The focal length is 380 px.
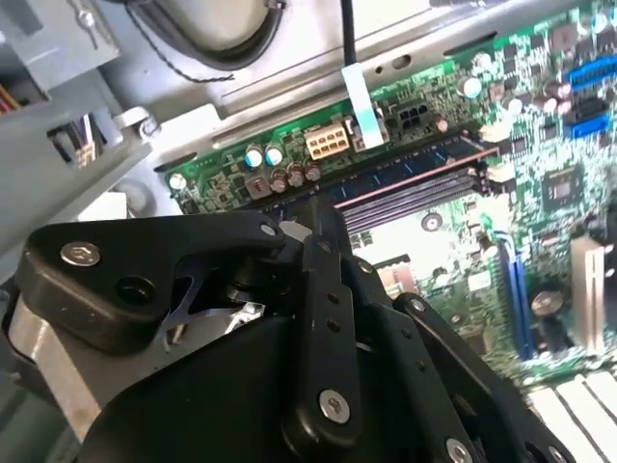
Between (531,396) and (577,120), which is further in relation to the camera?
(531,396)

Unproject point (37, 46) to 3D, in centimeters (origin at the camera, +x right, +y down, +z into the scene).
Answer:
(-9.1, -6.2, 12.7)

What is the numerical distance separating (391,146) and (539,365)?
20.4 centimetres

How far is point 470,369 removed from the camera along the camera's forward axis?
0.094 metres

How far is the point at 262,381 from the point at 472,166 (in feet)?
0.538

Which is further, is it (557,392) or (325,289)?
(557,392)

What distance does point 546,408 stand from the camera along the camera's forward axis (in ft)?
0.885

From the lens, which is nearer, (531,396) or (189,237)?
(189,237)

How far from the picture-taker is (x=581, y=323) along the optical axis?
9.58 inches

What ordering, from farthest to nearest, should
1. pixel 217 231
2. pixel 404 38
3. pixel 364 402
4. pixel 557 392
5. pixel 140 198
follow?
pixel 557 392
pixel 140 198
pixel 404 38
pixel 217 231
pixel 364 402

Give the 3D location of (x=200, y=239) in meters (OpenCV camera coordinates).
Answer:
(-0.026, 0.002, 0.092)

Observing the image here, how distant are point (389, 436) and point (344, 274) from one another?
55 mm

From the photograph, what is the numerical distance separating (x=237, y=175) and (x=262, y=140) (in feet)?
0.075

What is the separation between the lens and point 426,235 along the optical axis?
21.8cm

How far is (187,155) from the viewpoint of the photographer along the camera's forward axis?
19.7 centimetres

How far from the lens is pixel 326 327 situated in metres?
0.080

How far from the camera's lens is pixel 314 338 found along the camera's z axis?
7.5cm

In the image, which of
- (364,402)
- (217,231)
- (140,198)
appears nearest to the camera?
(364,402)

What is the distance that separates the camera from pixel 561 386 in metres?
0.278

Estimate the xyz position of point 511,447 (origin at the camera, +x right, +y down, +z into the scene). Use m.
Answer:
(0.041, 0.044, 0.076)

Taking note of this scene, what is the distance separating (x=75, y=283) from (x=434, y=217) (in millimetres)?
185

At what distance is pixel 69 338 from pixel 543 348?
0.926 ft

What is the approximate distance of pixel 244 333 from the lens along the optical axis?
0.260ft
